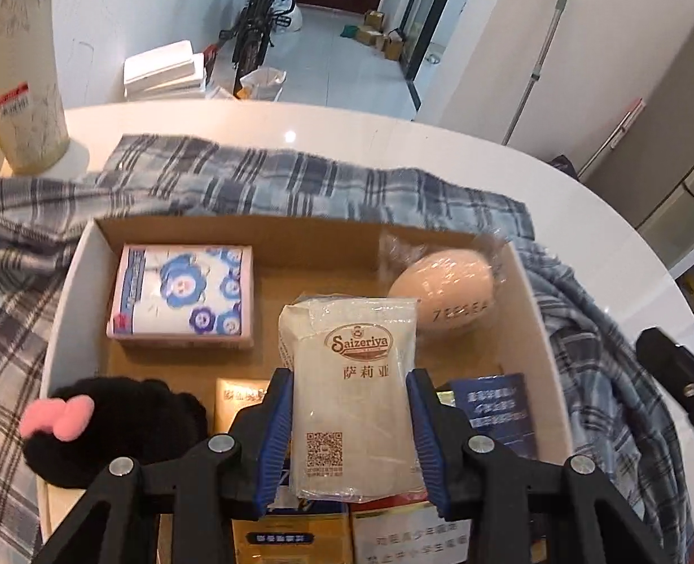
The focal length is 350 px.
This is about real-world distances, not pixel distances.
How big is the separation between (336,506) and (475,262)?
12.9cm

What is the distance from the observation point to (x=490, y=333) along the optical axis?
206 millimetres

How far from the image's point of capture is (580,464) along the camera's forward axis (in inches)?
2.35

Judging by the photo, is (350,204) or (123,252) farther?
(350,204)

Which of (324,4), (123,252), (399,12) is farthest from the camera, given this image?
(324,4)

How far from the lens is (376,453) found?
0.109 metres

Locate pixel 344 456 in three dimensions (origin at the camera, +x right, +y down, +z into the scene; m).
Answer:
(-0.001, 0.060, 0.109)

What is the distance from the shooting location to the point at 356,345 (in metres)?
0.124

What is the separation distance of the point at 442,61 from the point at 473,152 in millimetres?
1341

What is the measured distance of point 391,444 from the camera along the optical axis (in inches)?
4.36

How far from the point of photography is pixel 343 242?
7.17 inches

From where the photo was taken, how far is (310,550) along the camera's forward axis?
105 millimetres

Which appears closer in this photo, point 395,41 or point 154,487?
point 154,487

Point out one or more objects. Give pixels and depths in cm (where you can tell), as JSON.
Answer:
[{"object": "tall paper cup", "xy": [15, 77]}, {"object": "open cardboard box", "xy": [295, 240], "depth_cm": 17.7}, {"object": "gold box", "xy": [289, 550], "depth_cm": 10.4}, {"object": "white-labelled box", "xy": [402, 539], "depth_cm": 11.5}, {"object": "black plush", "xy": [126, 432], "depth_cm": 8.5}, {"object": "tissue pack", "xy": [183, 296], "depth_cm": 14.8}]

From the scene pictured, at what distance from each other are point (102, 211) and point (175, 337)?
10.7 centimetres

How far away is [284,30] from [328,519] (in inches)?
116.85

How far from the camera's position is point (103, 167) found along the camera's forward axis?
21.4cm

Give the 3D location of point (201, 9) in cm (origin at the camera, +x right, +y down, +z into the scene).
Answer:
(-81.4, -152.0, 136.0)
